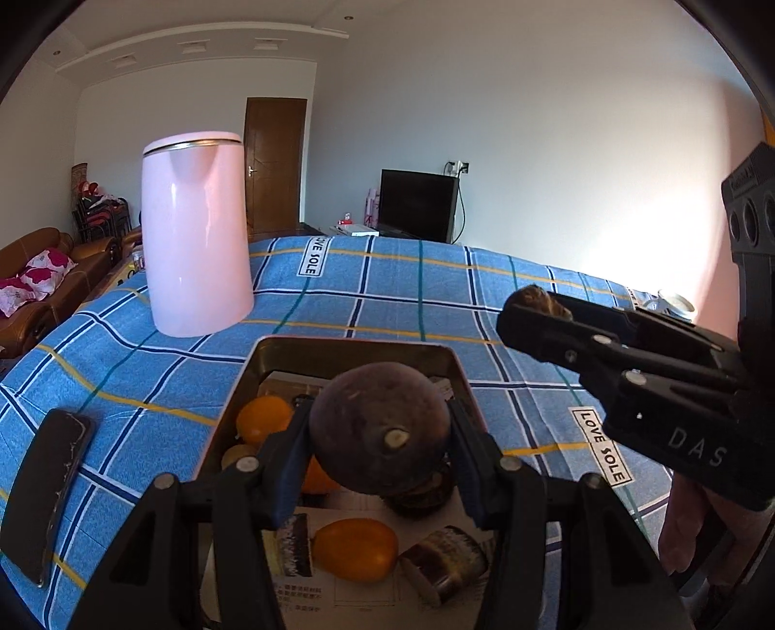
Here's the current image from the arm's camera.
toward the round dark purple-brown fruit at pixel [373, 421], the camera-relative depth direction for the metal tin at pixel [338, 351]: closer
The tall pink kettle, as compared with the round dark purple-brown fruit at pixel [373, 421], is found further to the left in the image.
Pushing the round dark purple-brown fruit at pixel [373, 421] to the tall pink kettle moves it, in depth from the camera, farther
Moving the tall pink kettle over to the metal tin at pixel [338, 351] requires a horizontal shift in the frame to the right.
Toward the round dark purple-brown fruit at pixel [373, 421], the tall pink kettle must move in the image in this vertical direction: down.
Toward the metal tin at pixel [338, 351], the tall pink kettle must move in the image in this vertical direction: down.
